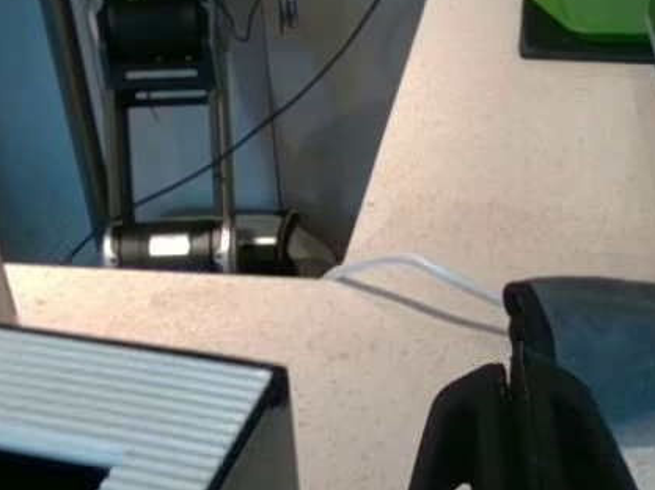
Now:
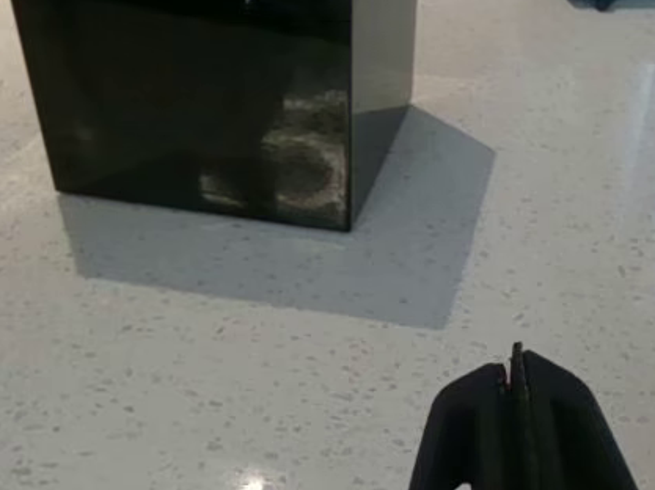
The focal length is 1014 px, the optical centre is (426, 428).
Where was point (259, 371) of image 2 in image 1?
out of view
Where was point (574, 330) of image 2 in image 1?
out of view
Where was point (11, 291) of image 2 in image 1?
out of view
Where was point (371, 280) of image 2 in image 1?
out of view
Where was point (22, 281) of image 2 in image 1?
out of view
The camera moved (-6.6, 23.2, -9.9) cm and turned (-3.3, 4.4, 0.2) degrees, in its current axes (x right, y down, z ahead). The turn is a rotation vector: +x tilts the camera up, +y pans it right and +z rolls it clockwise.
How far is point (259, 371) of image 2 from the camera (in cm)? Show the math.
Match in image 1: out of view, so can't triangulate
Depth ≈ 34.1 cm
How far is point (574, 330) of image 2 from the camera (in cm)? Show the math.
Match in image 1: out of view, so can't triangulate
Depth ≈ 36.6 cm
